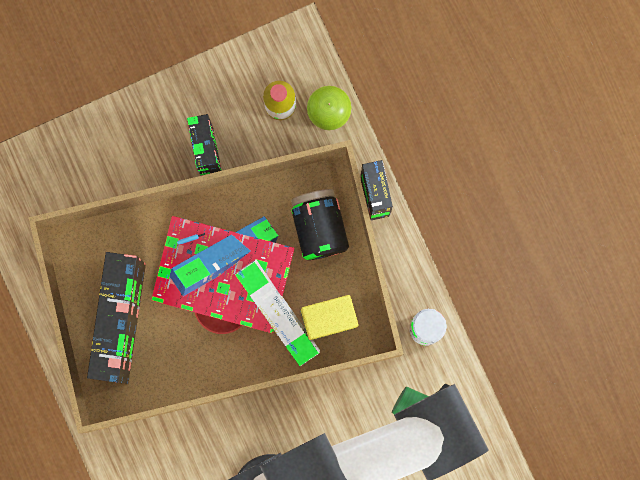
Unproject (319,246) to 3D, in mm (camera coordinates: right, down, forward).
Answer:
(-1, 12, 3407)

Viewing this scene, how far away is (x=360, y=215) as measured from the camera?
349.9cm

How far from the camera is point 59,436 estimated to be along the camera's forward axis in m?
4.344

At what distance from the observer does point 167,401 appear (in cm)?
346.7

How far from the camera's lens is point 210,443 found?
3462mm

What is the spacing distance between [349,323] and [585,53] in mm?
1337

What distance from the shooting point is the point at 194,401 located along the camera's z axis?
335.0 centimetres

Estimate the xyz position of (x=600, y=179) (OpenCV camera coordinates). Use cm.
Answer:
(66.0, -14.2, 439.8)

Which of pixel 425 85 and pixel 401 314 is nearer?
pixel 401 314

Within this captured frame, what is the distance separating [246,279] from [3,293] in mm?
1158

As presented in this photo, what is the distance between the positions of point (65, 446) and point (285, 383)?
1.102 meters

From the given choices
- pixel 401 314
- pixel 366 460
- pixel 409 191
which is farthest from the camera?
pixel 409 191

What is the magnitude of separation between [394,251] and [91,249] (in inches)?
22.30

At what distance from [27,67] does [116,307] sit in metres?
1.276

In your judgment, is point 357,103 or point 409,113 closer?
point 357,103

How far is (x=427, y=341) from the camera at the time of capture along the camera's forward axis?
11.034 ft

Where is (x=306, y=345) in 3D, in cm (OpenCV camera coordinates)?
(-2.5, 19.2, 339.8)

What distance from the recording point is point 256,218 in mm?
3499

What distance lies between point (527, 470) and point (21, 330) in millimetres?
1429

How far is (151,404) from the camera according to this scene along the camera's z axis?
346.6 centimetres

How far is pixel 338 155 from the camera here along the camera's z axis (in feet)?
11.443

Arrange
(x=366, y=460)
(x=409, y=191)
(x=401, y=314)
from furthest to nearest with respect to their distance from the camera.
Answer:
(x=409, y=191) → (x=401, y=314) → (x=366, y=460)
